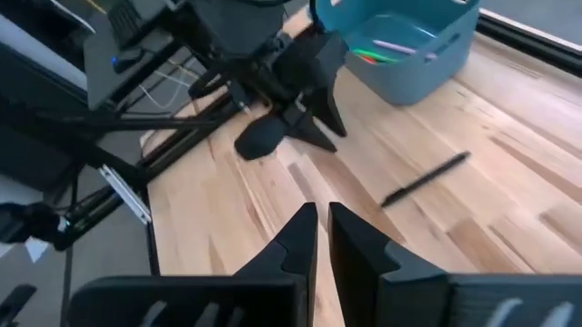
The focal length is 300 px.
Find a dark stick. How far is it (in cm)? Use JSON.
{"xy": [457, 159], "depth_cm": 41.9}
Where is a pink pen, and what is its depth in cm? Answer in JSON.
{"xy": [380, 44], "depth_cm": 59.1}
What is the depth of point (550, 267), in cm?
32.1
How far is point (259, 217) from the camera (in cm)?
52.5
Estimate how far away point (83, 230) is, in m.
0.73
